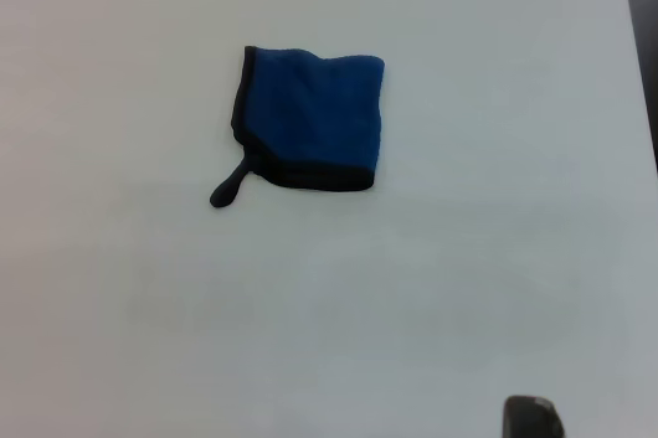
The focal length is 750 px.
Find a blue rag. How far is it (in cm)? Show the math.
Location: (307, 116)
Endpoints: (232, 126), (379, 137)
Size in pixels = sqrt((379 - 232)^2 + (137 - 126)^2) = 147 px
Physical size: about 10.8 cm
Depth = focal length * physical size / size in pixels = 750 * 10.8 / 147 = 55.1 cm
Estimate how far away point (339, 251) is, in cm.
51.8
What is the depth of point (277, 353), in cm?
48.3
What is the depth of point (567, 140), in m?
0.566
